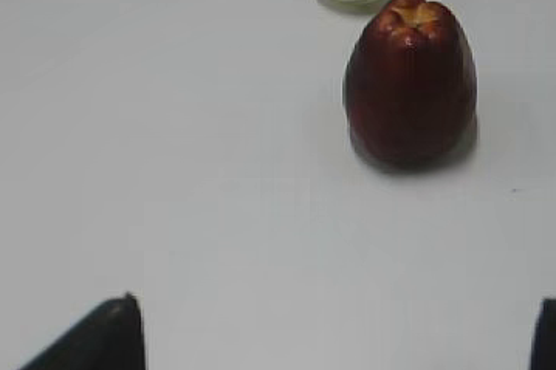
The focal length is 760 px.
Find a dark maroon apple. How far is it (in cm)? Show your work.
Pixel: (412, 71)
Opposite edges: (344, 80), (474, 80)
Size in the image = 474 - 344 = 130 px
True size ≈ 6.7 cm
Distance from the camera = focal length × true size / size in the image = 760 × 6.7 / 130 = 39.2 cm
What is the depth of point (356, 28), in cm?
48.9
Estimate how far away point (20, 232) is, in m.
0.401
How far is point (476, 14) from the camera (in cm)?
49.3
